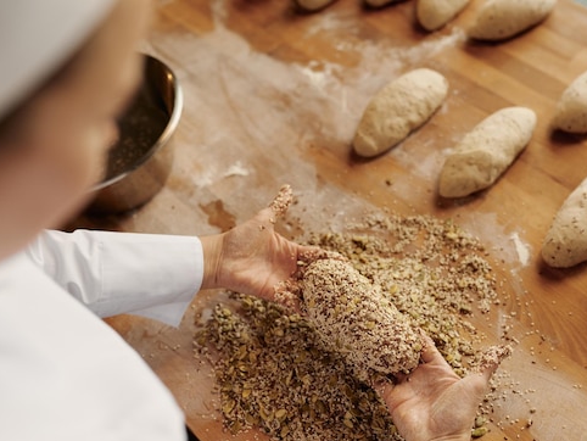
Determine the length of the dough roll with seed coating. Report lengths in centimetres.

About 17 cm, I think.

Which is closest to the camera between the dough roll with seed coating and the stainless steel bowl at x=141, y=144?

The dough roll with seed coating.

Estimate the dough roll with seed coating's real width, not how big it looks in the image. Report lengths in centimetres.

I'd put it at 9 cm.

Distance of the stainless steel bowl at x=141, y=144 relative to the dough roll with seed coating at x=358, y=321 in centimetres?

It's about 45 cm.

